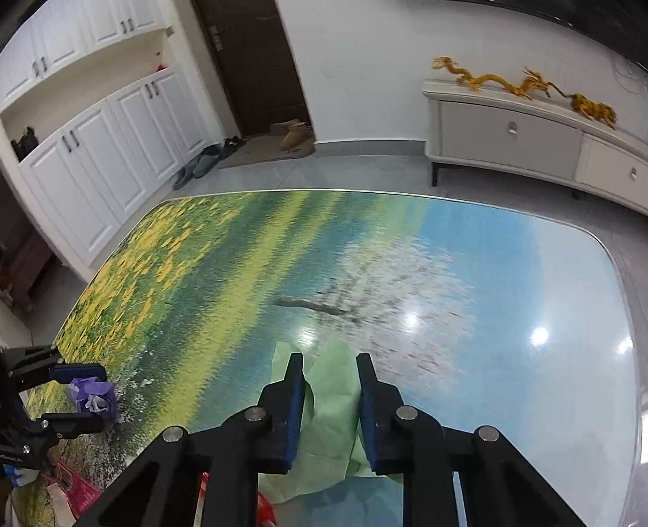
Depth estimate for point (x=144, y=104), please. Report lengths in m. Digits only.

1.358

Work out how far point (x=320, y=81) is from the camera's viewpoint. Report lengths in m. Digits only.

1.128

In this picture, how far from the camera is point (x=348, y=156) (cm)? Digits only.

139.0

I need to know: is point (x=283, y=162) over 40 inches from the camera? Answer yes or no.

Yes

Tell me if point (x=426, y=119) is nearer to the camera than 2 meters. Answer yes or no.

Yes

